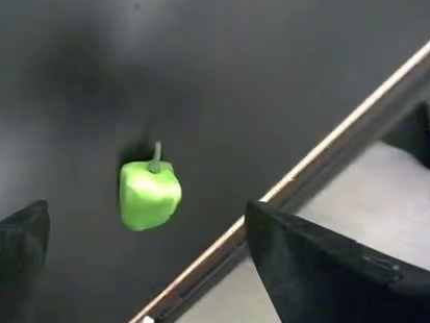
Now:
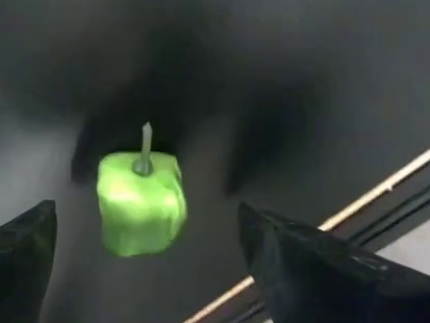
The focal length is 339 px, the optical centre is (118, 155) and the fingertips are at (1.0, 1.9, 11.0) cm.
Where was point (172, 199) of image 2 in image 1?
[174, 187]
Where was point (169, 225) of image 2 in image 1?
[171, 205]
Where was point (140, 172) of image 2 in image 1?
[153, 171]
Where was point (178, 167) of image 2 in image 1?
[175, 165]
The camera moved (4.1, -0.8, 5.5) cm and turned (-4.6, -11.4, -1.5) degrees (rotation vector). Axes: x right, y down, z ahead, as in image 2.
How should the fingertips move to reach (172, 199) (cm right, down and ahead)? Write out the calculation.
In image 1: (174, 187)
Lens distortion: small
Without the rotation = (174, 187) rotated by (4.6, 11.4, 1.5) degrees = (246, 163)
Disparity in x = 246 − 172 = 74 px
Pixels from centre = 246 − 118 = 128 px
Depth = (focal length × move right − pixels from centre × move ahead) / disparity = (339 × 4.1 − 128 × 5.5) / 74 = (1389.9 − 704) / 74 = 685.9 / 74 = 9.3 cm
Right of the camera = (x − centre x) × depth / focal length = (172 − 118) × 9.3 / 339 = 1.5 cm
Down from the camera = (y − centre y) × depth / focal length = (199 − 155) × 9.3 / 339 = 1.2 cm
Offset = (right, down, depth) − fingertips = (1.5, 1.2, 9.3) − (1.0, 1.9, 11.0) = (0.5, -0.7, -1.7) cm
Between the fingers? maybe
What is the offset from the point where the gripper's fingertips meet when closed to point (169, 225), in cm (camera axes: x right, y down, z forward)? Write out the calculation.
In image 1: (171, 205)
Lens distortion: small
Without the rotation = (171, 205) rotated by (4.6, 11.4, 1.5) degrees = (241, 182)
Disparity in x = 241 − 169 = 72 px
Pixels from centre = 241 − 118 = 123 px
Depth = (focal length × move right − pixels from centre × move ahead) / disparity = (339 × 4.1 − 123 × 5.5) / 72 = (1389.9 − 676.5) / 72 = 713.4 / 72 = 9.9 cm
Right of the camera = (x − centre x) × depth / focal length = (169 − 118) × 9.9 / 339 = 1.5 cm
Down from the camera = (y − centre y) × depth / focal length = (225 − 155) × 9.9 / 339 = 2.0 cm
Offset = (right, down, depth) − fingertips = (1.5, 2.0, 9.9) − (1.0, 1.9, 11.0) = (0.5, 0.1, -1.1) cm
Between the fingers? yes
